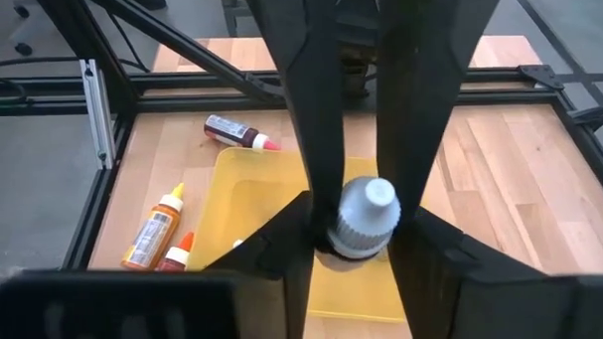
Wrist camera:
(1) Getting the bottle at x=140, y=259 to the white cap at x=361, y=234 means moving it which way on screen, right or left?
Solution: Right
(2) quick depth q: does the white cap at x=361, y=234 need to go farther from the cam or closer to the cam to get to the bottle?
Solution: Farther
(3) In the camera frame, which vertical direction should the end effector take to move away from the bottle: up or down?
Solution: Up
